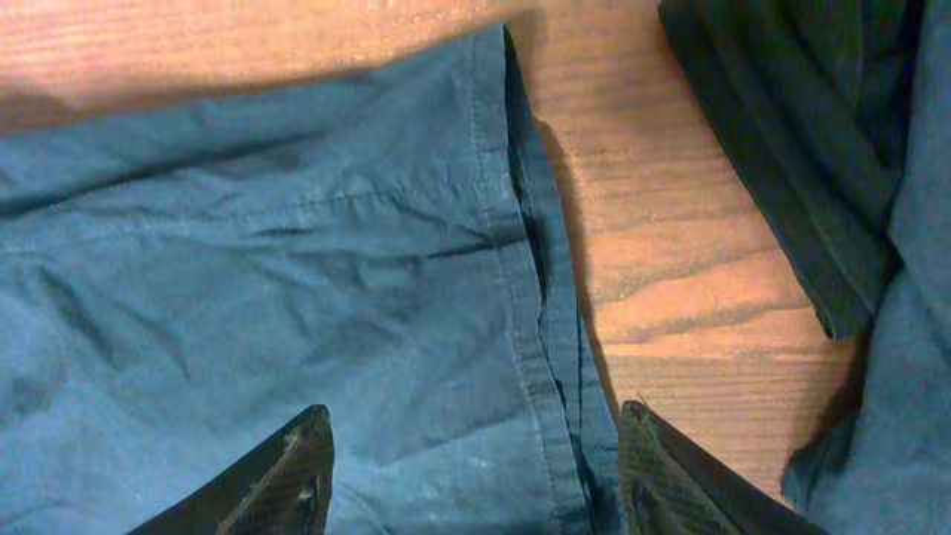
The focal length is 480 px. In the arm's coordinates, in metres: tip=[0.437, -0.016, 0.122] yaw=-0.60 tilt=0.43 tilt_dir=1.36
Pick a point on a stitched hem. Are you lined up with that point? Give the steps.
Stitched hem: at (519, 297)
Where the gripper would land: (520, 330)
Error right in the image ≈ 0.000 m
Error up in the image ≈ 0.016 m
Image right, in the arm's axes = (cos(yaw), sin(yaw)) = (cos(-0.60), sin(-0.60)) = (0.825, -0.565)
Image up, in the arm's axes = (-sin(yaw), cos(yaw)) = (0.565, 0.825)
Move = error right * image right + error up * image up = 0.000 * (0.825, -0.565) + 0.016 * (0.565, 0.825) = (0.009, 0.013) m
Goal = tip + move = (0.437, -0.016) + (0.009, 0.013) = (0.446, -0.003) m
Distance to move = sqrt(0.009^2 + 0.013^2) = 0.016 m
Lined up (within 0.02 m)? 0.016 < 0.02, so yes
